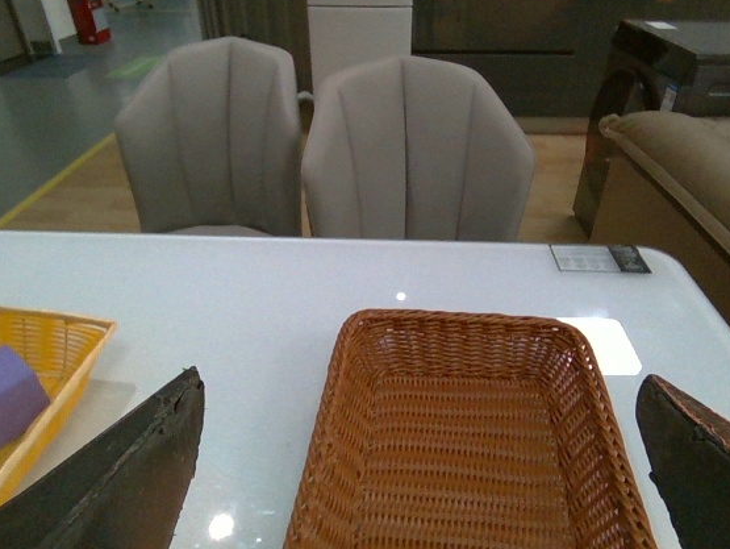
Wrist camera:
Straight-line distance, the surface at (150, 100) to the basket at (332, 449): 927 mm.
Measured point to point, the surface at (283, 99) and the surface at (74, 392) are 734 mm apart.
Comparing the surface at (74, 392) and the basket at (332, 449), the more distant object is the surface at (74, 392).
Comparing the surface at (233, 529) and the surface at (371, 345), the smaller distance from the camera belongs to the surface at (233, 529).
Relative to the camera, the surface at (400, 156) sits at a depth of 1012 mm.
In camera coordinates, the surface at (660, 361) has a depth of 612 mm.
